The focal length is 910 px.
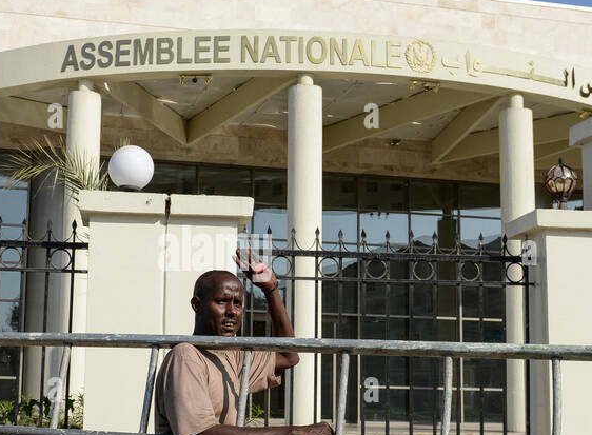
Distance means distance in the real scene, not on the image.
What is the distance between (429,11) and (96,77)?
7636 millimetres

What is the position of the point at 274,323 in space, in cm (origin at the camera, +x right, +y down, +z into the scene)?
(-9, 42, 360)

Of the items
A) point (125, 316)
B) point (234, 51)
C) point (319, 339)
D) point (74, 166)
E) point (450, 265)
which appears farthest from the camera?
point (450, 265)

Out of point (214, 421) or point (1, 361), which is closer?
point (214, 421)

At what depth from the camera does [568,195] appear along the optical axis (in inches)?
613

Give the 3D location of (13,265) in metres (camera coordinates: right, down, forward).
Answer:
(-2.06, 0.35, 6.49)

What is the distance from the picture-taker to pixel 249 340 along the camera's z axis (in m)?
2.95

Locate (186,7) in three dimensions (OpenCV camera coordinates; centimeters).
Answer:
(-215, -406, 1809)

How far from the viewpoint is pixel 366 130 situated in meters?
17.5

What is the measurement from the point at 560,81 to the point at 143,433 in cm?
1420

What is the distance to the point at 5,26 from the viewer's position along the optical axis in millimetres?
17010

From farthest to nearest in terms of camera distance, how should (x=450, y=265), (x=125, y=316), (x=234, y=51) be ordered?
1. (x=450, y=265)
2. (x=234, y=51)
3. (x=125, y=316)

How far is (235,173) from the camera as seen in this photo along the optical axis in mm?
19086

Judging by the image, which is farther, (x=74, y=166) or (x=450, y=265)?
(x=450, y=265)

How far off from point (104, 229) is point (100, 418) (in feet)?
4.41

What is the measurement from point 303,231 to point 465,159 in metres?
6.69

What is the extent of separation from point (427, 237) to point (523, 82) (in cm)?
494

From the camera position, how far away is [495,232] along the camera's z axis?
20302 mm

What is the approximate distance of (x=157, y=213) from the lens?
642 centimetres

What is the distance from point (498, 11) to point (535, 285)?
13437 mm

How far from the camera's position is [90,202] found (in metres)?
6.41

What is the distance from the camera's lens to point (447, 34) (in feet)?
62.7

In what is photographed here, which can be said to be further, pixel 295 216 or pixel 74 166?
pixel 295 216
